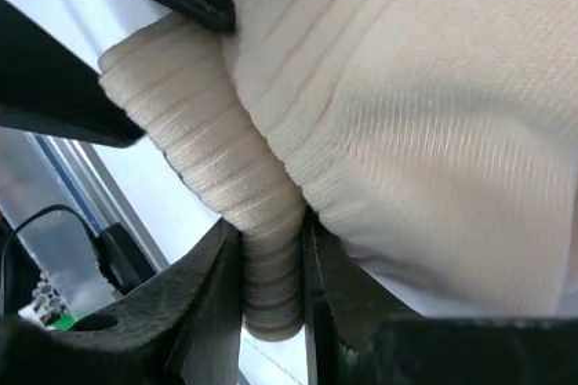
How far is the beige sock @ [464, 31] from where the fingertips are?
Approximately 8.2 cm.
